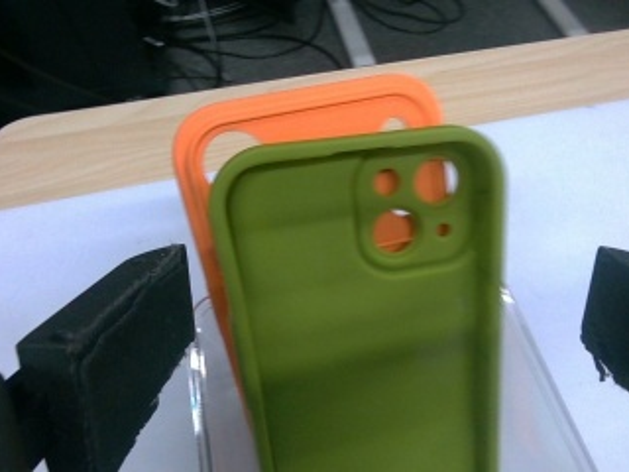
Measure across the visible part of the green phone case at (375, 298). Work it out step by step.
Physical span: about 7.8 cm
Edge pixels: (228, 298), (500, 298)
Span in the image = 500 - 228 = 272 px
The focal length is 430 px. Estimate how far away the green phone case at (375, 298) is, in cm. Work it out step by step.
Distance = focal length * physical span / span in the image = 430 * 7.8 / 272 = 12.3 cm
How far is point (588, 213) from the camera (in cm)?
24.2
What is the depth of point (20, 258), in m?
0.224
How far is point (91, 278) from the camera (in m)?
0.219
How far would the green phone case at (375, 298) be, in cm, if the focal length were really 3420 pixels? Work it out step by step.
Distance = focal length * physical span / span in the image = 3420 * 7.8 / 272 = 98.1 cm
